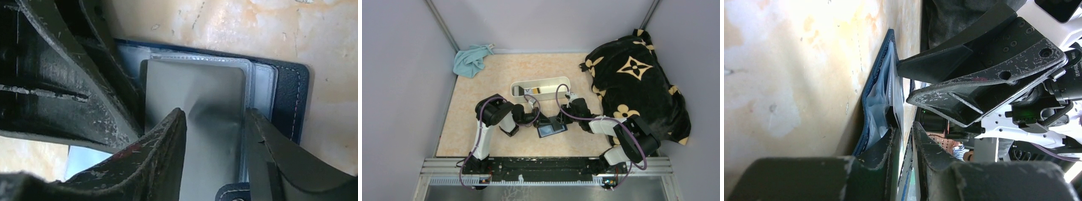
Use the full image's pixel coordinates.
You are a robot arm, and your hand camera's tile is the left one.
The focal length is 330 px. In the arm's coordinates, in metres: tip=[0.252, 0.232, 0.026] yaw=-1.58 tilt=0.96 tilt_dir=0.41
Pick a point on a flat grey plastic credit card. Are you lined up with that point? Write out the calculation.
Flat grey plastic credit card: at (199, 98)
Spot straight below the gripper: (223, 112)
Offset right in the picture ≈ -0.013 m
Offset up in the picture ≈ 0.006 m
Picture right, in the arm's axes = (cos(yaw), sin(yaw)) = (cos(-1.58), sin(-1.58)) = (-0.009, -1.000)
Picture up, in the arm's axes = (-sin(yaw), cos(yaw)) = (1.000, -0.009)
Move = offset right × picture right + offset up × picture up = -0.013 × (-0.009, -1.000) + 0.006 × (1.000, -0.009) = (0.006, 0.013) m
Target = tip + move = (0.252, 0.232) + (0.006, 0.013) = (0.258, 0.245) m
Length of the move = √(0.006² + 0.013²) = 0.014 m
Lined up (within 0.02 m)? 0.014 < 0.02, so yes
